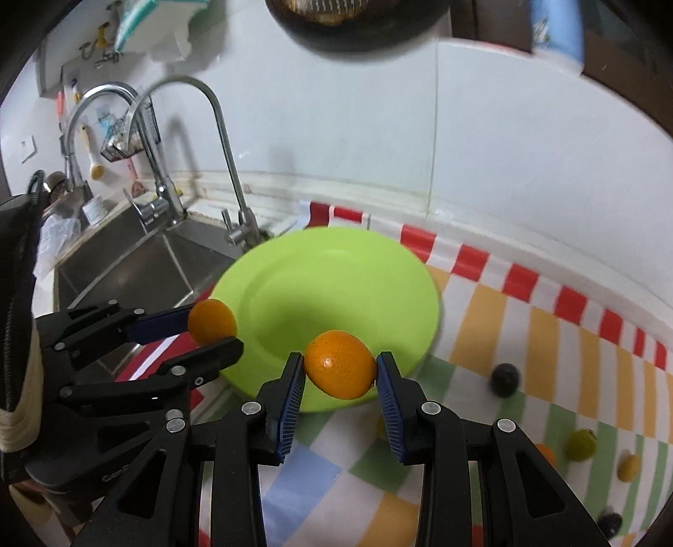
> Which object lies further away from the lens, the dark fruit at (505, 379) or the checked cloth at (526, 337)?
Of the dark fruit at (505, 379) and the checked cloth at (526, 337), the camera is farther from the checked cloth.
> Which is at a greater distance from the camera, pixel (168, 210) or pixel (319, 381)?
From the camera's viewpoint, the farther of pixel (168, 210) and pixel (319, 381) is pixel (168, 210).
> Report the depth value at pixel (152, 386). Give it in cm.
The distance from the camera to pixel (152, 386) is 8.6 centimetres.
